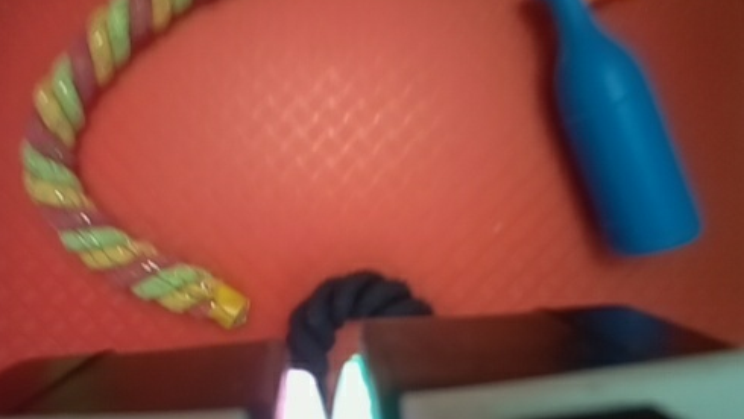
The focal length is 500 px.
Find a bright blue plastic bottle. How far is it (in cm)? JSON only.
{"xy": [629, 167], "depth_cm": 16.3}
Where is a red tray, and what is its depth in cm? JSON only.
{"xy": [346, 117], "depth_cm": 18.1}
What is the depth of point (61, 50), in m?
0.176
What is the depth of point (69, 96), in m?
0.165
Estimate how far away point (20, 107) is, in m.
0.175
